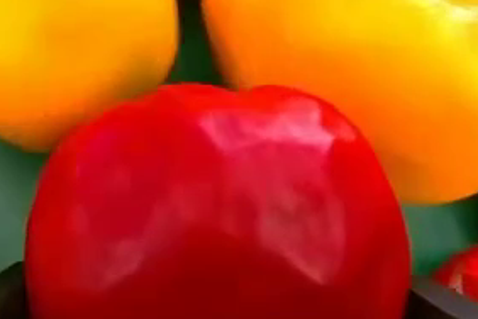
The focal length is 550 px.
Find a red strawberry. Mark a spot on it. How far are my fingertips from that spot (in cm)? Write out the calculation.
Where the fingertips would meet: pixel (213, 288), depth ≈ 11.0 cm
Red strawberry: pixel (217, 263), depth ≈ 7.4 cm
Ahead = object depth - fingertip depth = 7.4 - 11.0 = -3.6 cm
Right of the fingertips ≈ -0.3 cm
Down from the fingertips ≈ -0.9 cm
Distance = √(ahead² + right² + down²) = √((-3.6)² + (-0.3)² + (-0.9)²) = 3.7 cm
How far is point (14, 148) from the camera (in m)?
0.140
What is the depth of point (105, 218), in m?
0.078
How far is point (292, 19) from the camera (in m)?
0.113
